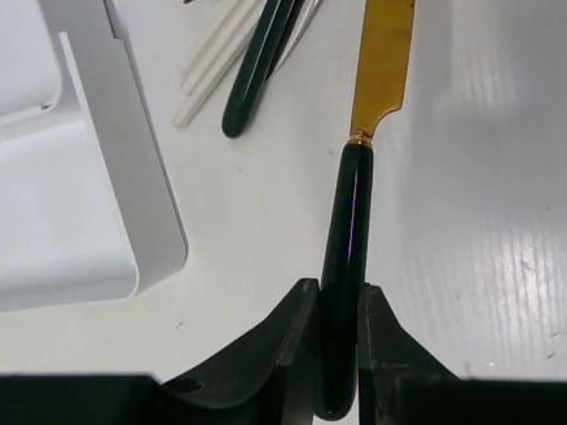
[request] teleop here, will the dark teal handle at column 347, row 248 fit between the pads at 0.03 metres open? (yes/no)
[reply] Yes.
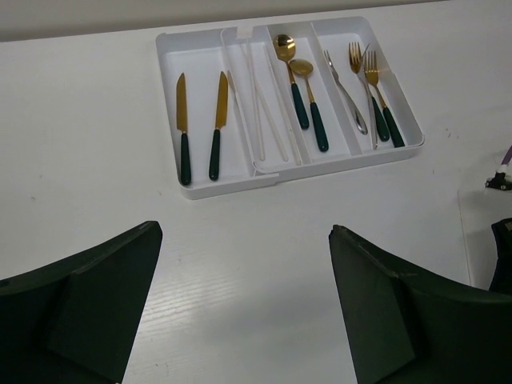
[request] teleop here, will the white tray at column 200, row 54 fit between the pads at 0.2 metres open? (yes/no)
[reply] No.
